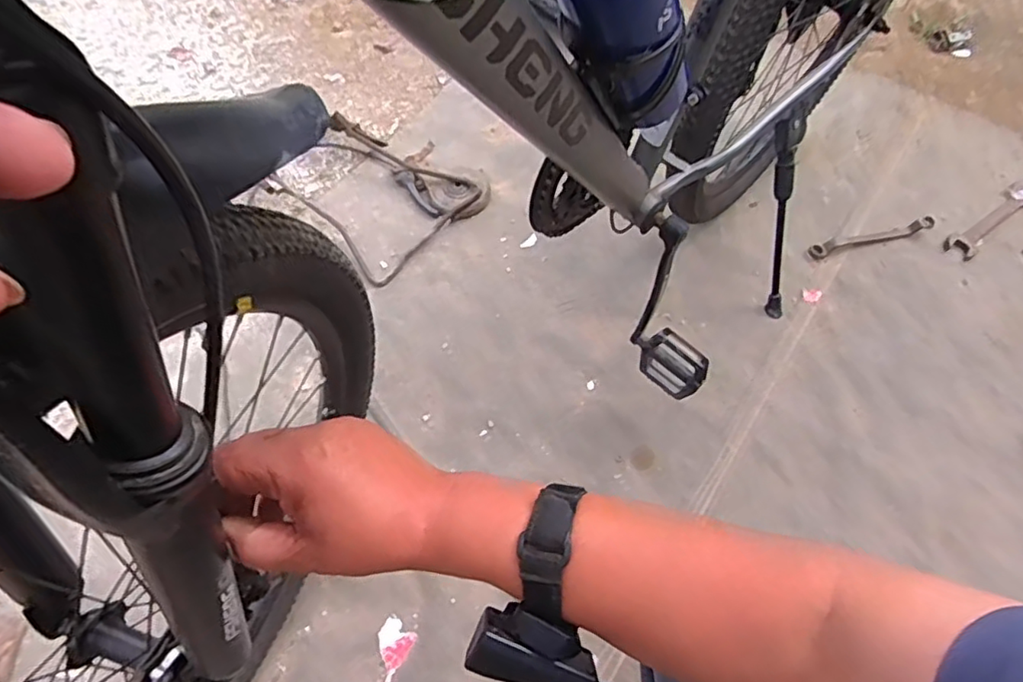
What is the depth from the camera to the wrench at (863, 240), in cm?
108.3
